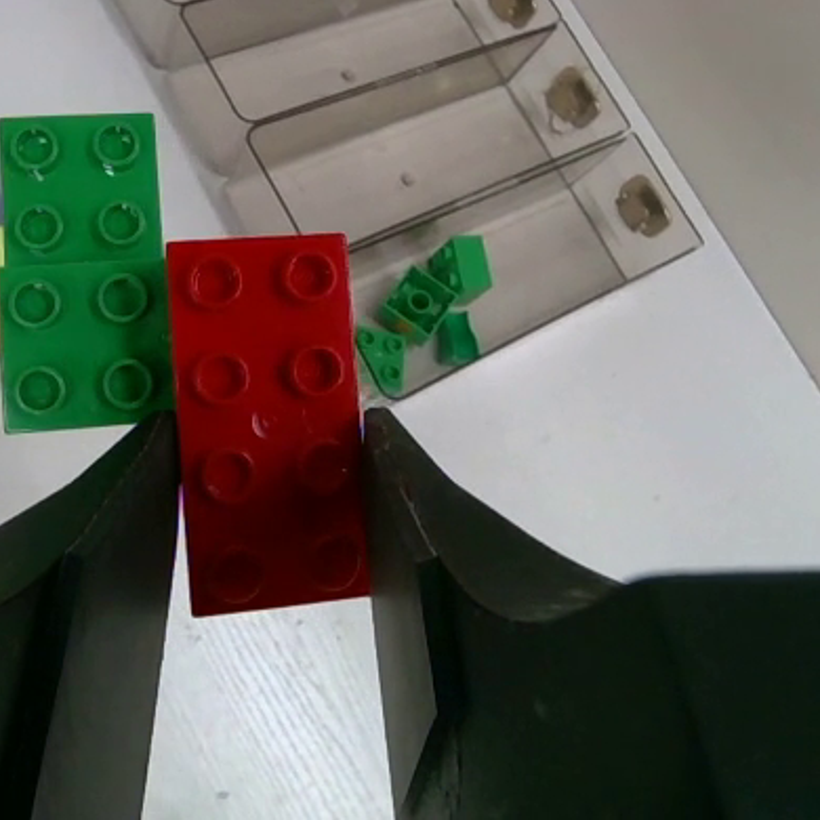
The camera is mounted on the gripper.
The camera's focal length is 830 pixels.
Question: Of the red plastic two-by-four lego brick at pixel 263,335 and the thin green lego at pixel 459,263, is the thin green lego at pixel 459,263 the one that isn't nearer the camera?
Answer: yes

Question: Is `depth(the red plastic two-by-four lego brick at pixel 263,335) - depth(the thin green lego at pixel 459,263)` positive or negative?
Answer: negative

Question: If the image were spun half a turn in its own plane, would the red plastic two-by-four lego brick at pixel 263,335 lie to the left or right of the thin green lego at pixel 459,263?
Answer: right

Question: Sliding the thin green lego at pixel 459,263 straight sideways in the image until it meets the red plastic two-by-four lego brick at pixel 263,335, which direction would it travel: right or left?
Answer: left

